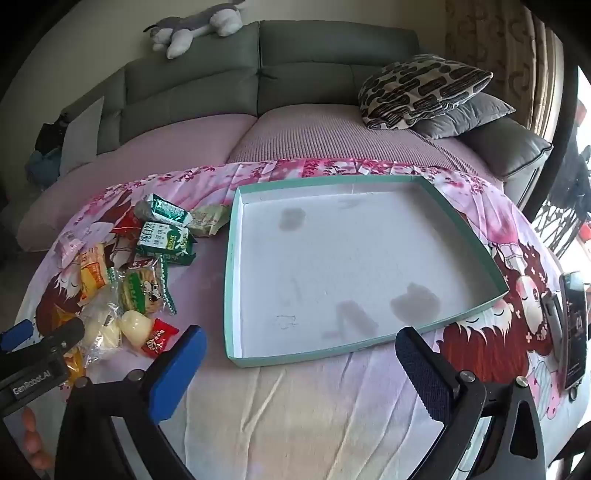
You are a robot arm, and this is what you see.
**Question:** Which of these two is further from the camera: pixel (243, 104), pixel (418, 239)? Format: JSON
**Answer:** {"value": "pixel (243, 104)"}

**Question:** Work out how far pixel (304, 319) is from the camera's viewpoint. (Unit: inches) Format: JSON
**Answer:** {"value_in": 7.9}

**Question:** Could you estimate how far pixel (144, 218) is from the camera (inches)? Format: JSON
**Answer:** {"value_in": 9.2}

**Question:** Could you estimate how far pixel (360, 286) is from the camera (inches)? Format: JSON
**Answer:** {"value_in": 8.6}

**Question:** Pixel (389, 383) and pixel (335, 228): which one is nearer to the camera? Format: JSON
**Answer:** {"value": "pixel (389, 383)"}

